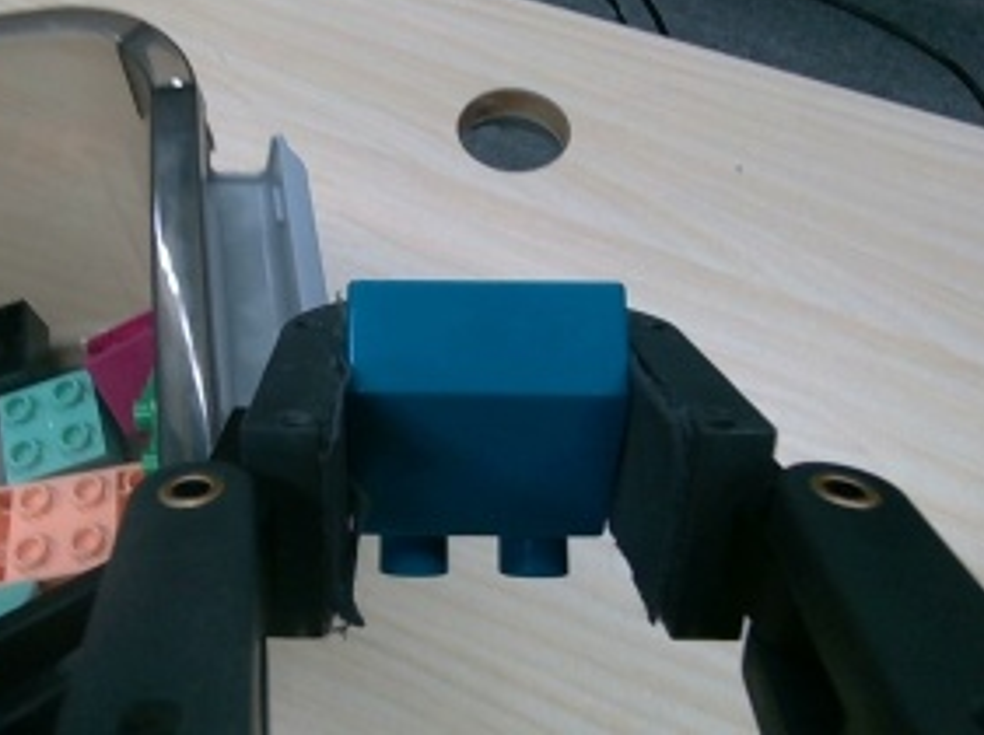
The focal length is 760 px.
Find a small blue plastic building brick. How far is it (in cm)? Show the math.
Location: (57, 428)
Edge pixels: (1, 437), (107, 415)
Size in pixels = √((107 − 1)² + (437 − 415)²) = 108 px
Actual size ≈ 3.4 cm
Distance from the camera = focal length × actual size ÷ size in pixels = 760 × 3.4 ÷ 108 = 23.9 cm
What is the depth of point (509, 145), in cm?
34.4
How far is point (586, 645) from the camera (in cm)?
23.2
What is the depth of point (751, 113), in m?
0.34
